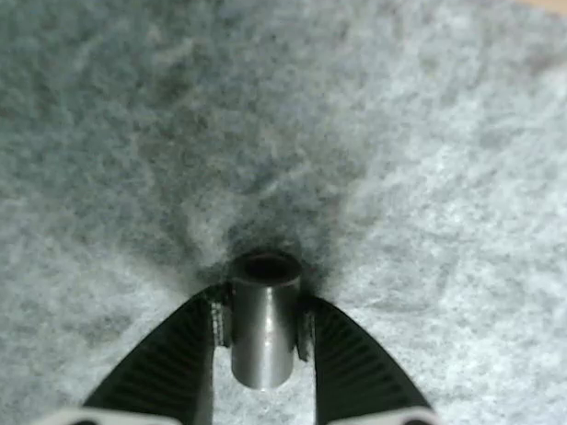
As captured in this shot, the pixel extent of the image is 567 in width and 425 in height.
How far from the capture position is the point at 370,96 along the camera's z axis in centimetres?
11.5

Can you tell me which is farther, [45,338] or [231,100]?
[45,338]

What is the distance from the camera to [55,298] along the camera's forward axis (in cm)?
14.8

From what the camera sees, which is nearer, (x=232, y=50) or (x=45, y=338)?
(x=232, y=50)

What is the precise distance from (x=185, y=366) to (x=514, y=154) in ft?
0.345

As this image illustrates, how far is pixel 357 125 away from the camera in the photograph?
0.389ft

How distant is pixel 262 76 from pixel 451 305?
0.097 metres

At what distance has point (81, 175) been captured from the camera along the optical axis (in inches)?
5.07

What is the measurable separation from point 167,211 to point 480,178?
96 mm

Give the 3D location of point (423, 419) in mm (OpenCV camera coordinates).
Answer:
(26, 39, 77)

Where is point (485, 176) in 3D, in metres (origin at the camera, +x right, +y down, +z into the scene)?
(0.060, -0.011, 0.122)

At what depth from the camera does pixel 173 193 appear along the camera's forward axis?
0.130 metres

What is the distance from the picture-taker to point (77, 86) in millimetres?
118

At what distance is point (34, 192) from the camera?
5.20 inches

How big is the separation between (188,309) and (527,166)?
10.4 centimetres

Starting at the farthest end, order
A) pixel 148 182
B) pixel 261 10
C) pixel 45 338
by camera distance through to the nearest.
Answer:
pixel 45 338 > pixel 148 182 > pixel 261 10

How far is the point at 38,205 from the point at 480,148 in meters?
0.136

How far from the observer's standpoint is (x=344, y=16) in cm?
10.7

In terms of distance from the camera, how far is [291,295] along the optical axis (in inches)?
4.38

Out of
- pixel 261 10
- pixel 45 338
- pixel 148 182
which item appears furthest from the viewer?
pixel 45 338

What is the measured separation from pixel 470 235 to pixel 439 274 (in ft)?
0.053

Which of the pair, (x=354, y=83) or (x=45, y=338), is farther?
(x=45, y=338)

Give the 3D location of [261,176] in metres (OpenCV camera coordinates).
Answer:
(-0.007, -0.011, 0.126)
